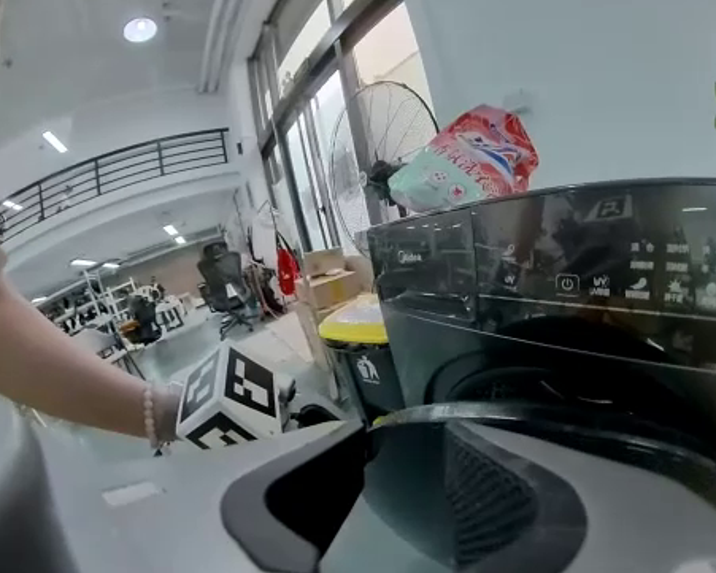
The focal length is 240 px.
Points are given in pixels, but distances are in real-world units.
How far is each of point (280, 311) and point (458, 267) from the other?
3.265m

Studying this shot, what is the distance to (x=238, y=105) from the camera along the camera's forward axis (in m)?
3.365

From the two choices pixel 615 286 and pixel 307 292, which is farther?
pixel 307 292

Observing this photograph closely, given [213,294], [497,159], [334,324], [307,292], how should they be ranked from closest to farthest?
[497,159] < [334,324] < [307,292] < [213,294]

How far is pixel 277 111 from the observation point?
2.687 m

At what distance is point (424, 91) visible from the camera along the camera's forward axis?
1229 mm

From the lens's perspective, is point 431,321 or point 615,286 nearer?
point 615,286

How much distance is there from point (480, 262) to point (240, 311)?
3352 millimetres

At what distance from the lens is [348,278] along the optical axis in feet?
4.628

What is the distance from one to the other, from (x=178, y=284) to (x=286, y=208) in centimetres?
409.9

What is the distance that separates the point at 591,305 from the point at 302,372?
170.2cm

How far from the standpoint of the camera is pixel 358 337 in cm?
74.8

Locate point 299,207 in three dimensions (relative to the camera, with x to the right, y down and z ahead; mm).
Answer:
(-788, -1045, 3136)

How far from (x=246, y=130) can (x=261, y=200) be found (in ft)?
3.958

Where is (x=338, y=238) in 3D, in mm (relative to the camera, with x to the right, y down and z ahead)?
(-205, -499, 2522)

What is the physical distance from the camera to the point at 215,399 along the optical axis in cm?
14.5

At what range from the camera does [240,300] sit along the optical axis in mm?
2876

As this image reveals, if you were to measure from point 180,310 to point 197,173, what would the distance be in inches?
125.48

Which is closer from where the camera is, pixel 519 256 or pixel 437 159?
pixel 519 256

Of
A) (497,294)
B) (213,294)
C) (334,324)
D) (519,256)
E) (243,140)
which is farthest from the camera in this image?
(243,140)

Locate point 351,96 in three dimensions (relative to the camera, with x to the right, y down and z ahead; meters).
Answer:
(-0.103, -1.527, 1.677)

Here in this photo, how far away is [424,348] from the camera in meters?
0.331

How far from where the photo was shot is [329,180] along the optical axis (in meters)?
2.332
